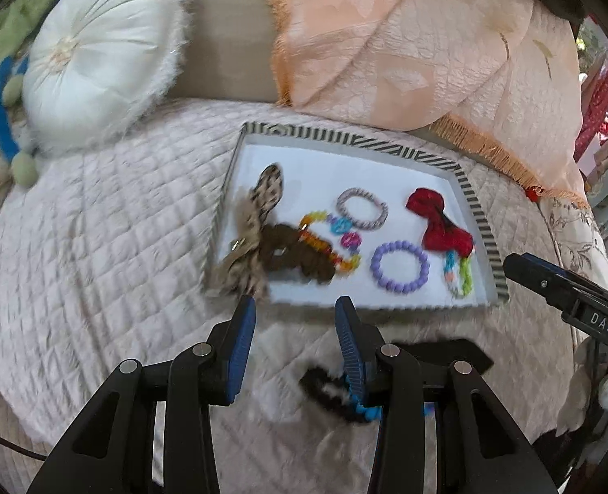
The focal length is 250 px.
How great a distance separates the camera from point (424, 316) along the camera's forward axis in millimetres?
231

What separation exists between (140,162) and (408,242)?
0.359 metres

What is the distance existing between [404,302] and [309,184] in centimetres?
16.9

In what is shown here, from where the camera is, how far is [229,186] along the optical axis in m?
0.249

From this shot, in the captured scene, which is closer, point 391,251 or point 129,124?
point 391,251

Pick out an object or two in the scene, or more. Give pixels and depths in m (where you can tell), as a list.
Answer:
- round white cushion (97, 59)
- multicolour bracelet (338, 242)
- peach fringed throw (419, 59): 0.286 m
- red bow (439, 226): 0.273 m
- purple bead bracelet (399, 266)
- leopard bow (256, 221): 0.226 m

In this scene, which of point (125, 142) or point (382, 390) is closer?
point (382, 390)

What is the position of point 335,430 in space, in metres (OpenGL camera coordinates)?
(0.028, -0.150, -0.165)

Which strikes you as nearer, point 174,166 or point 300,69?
point 174,166

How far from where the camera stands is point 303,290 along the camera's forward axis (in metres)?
0.226

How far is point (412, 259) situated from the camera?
26.1 centimetres

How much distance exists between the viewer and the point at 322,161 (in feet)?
1.033

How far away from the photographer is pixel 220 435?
149mm

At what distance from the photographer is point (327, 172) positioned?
0.307 metres

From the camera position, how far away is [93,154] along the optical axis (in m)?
0.276

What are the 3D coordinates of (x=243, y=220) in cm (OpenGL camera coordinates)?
(-5.7, 2.5, -23.2)

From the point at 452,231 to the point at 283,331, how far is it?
0.741 ft

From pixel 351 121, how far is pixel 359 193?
175 millimetres
